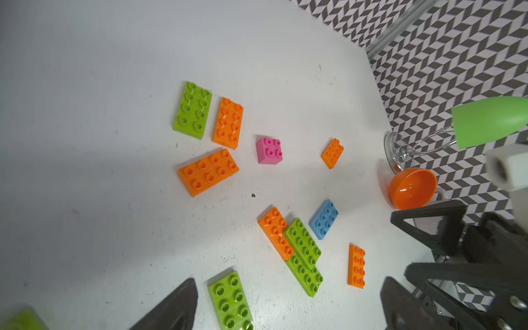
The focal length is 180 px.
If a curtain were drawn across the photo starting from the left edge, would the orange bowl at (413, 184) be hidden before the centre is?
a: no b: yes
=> a
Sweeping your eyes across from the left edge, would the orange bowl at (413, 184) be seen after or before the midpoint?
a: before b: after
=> b
